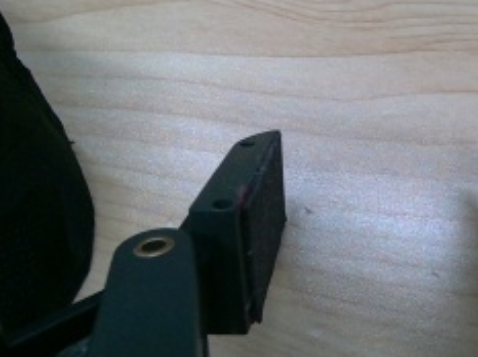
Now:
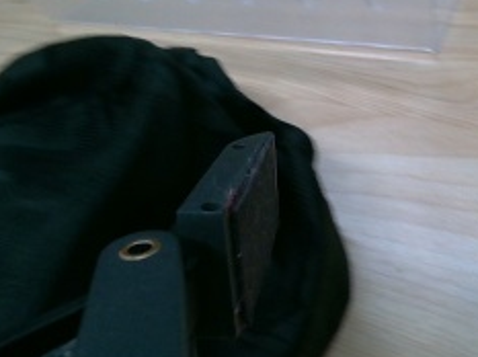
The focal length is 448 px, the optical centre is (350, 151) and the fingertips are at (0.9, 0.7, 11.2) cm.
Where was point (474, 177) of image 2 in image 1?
[295, 84]
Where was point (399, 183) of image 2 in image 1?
[186, 93]
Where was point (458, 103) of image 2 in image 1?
out of view
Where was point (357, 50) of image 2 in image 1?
out of view
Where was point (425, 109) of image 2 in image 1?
out of view
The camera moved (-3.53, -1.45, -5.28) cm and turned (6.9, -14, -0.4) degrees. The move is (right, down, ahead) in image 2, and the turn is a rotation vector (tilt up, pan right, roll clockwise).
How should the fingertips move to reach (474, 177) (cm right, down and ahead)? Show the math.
In image 1: (295, 84)
Lens distortion: small
Corrected for the turn = (295, 84) rotated by (-6.9, 14, 0.4) degrees = (405, 139)
Disparity in x = 405 − 474 = -69 px
Pixels from centre = 405 − 350 = 55 px
Depth = (focal length × move right − pixels from centre × move ahead) ÷ disparity = (448 × (-3.53) − 55 × (-5.28)) ÷ (-69) = (-1581.44 − (-290.4)) ÷ (-69) = -1291.04 ÷ (-69) = 18.7 cm
Right of the camera = (x − centre x) × depth ÷ focal length = (474 − 350) × 18.7 ÷ 448 = 5.2 cm
Down from the camera = (y − centre y) × depth ÷ focal length = (177 − 151) × 18.7 ÷ 448 = 1.1 cm
Offset = (right, down, depth) − fingertips = (5.2, 1.1, 18.7) − (0.9, 0.7, 11.2) = (4.3, 0.4, 7.5) cm
Would the fingertips close on that exact spot? no
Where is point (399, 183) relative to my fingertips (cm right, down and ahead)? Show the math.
In image 1: (186, 93)
Lens distortion: small
Corrected for the turn = (186, 93) rotated by (-6.9, 14, 0.4) degrees = (303, 149)
Disparity in x = 303 − 399 = -96 px
Pixels from centre = 303 − 350 = -47 px
Depth = (focal length × move right − pixels from centre × move ahead) ÷ disparity = (448 × (-3.53) − (-47) × (-5.28)) ÷ (-96) = (-1581.44 − 248.16) ÷ (-96) = -1829.6 ÷ (-96) = 19.1 cm
Right of the camera = (x − centre x) × depth ÷ focal length = (399 − 350) × 19.1 ÷ 448 = 2.1 cm
Down from the camera = (y − centre y) × depth ÷ focal length = (183 − 151) × 19.1 ÷ 448 = 1.4 cm
Offset = (right, down, depth) − fingertips = (2.1, 1.4, 19.1) − (0.9, 0.7, 11.2) = (1.2, 0.7, 7.9) cm
Would the fingertips close on that exact spot? no
